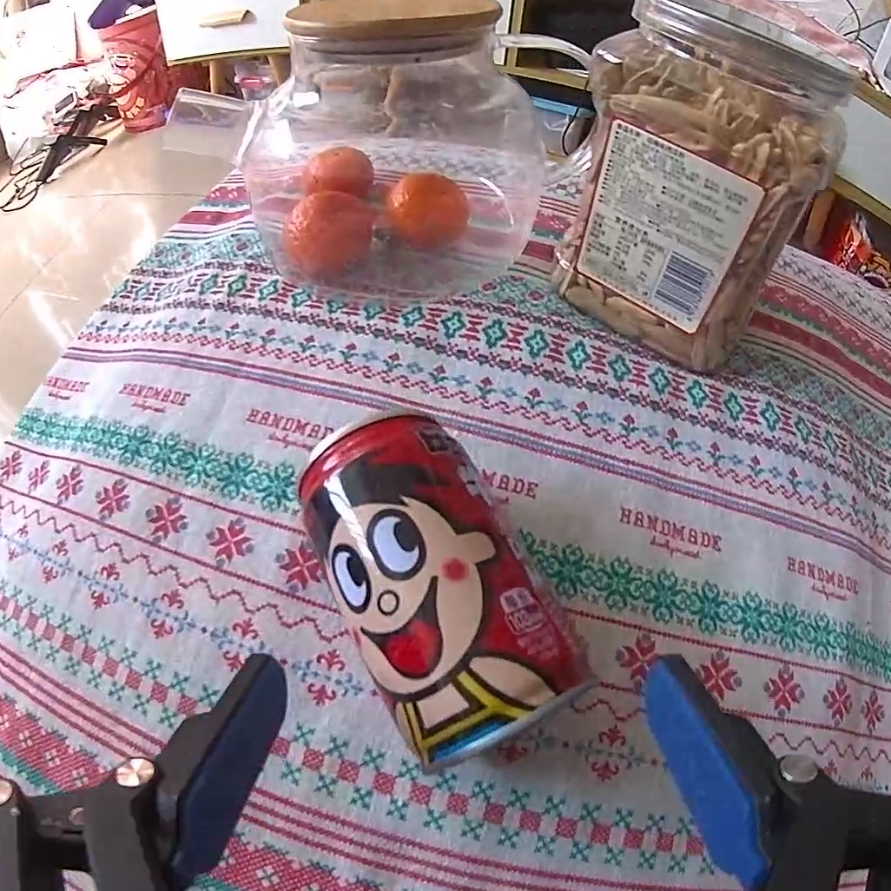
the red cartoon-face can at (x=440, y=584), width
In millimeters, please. Around 44 millimeters, I'd say.
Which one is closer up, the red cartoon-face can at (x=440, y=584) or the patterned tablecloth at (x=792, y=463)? the red cartoon-face can
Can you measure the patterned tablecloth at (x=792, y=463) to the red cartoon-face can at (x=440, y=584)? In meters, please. They're about 0.166 meters apart.
